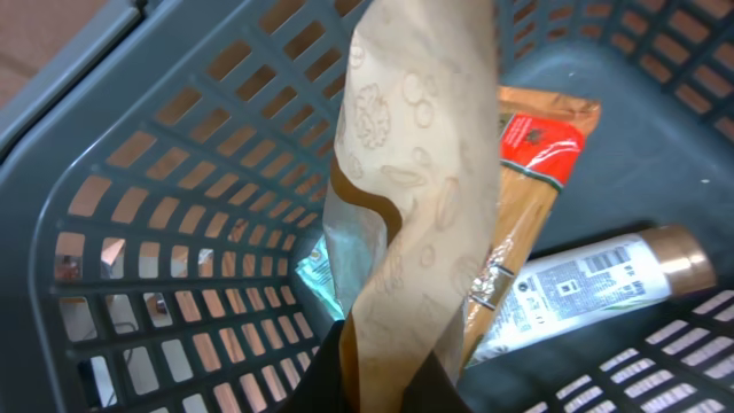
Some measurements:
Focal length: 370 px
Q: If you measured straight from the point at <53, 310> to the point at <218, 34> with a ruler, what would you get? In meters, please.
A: ~0.159m
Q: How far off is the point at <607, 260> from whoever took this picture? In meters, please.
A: ~0.261m
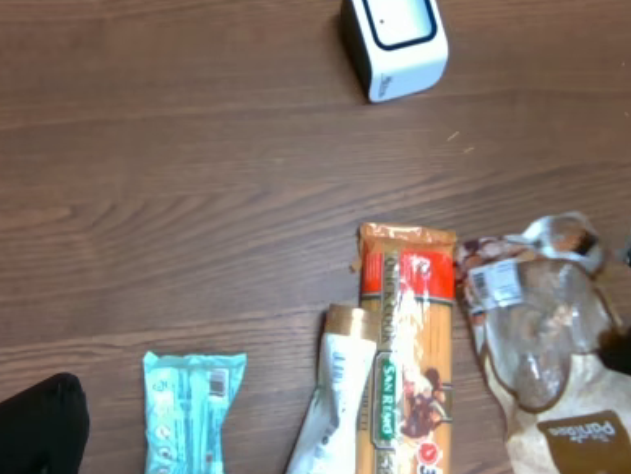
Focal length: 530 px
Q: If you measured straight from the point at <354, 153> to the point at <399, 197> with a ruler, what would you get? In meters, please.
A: ~0.067m
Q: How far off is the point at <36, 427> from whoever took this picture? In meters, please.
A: ~0.085m
